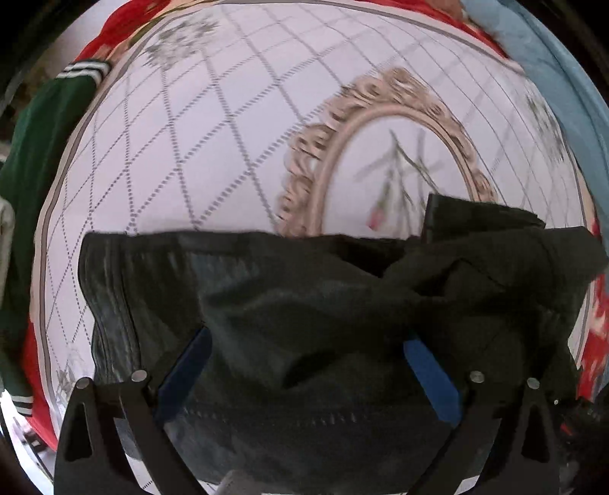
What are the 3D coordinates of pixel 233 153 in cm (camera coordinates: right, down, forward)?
(-6.1, -9.1, 17.8)

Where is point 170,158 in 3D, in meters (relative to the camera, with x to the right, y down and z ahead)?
(-0.126, -0.096, 0.180)

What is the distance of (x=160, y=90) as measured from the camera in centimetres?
18.7

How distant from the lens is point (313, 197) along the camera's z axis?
6.86 inches

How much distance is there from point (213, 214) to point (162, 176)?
0.07m

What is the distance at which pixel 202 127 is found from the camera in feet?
0.60

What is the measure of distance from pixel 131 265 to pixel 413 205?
0.758 ft

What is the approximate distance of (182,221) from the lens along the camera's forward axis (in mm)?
173

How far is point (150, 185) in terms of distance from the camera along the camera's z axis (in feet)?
0.58

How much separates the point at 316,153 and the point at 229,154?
74 mm

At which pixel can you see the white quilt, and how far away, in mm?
[213,145], 180 mm

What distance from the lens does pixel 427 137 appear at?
0.588 ft

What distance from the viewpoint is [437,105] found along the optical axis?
182 mm

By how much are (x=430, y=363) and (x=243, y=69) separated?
0.29 metres

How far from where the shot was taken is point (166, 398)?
5.8 cm

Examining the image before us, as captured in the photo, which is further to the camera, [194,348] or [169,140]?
[169,140]

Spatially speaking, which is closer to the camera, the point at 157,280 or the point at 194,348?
the point at 194,348
